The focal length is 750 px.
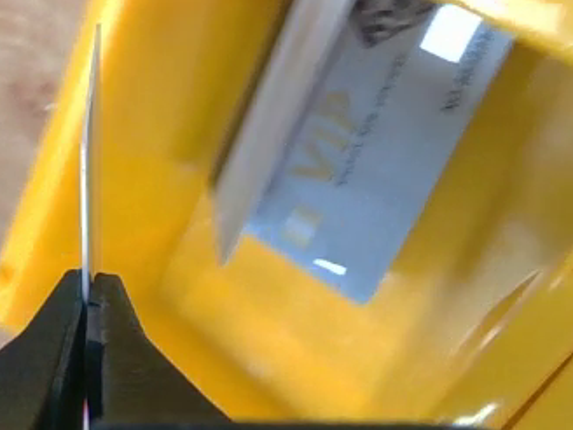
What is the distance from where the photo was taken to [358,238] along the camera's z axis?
21.0 cm

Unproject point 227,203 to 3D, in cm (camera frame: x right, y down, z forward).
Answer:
(-1.8, -0.3, 22.7)

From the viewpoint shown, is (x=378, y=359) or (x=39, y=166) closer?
(x=39, y=166)

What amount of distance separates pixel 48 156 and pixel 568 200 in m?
0.129

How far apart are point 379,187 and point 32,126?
154 mm

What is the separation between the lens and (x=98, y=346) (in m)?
0.101

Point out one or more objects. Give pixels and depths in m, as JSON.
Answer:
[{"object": "silver card", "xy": [369, 147], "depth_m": 0.203}]

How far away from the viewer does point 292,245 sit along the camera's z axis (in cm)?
21.9

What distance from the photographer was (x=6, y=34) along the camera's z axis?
28.6 cm

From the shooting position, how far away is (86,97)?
0.165 meters

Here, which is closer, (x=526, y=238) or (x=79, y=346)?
(x=79, y=346)

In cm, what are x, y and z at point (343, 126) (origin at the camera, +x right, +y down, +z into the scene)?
(1.4, -2.3, 20.5)

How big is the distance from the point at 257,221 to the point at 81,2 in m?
0.111

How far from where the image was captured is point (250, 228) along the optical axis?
225 mm

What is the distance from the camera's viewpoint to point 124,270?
24.0cm

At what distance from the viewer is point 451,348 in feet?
0.738

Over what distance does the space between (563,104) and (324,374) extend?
105 millimetres

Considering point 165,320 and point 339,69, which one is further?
point 165,320
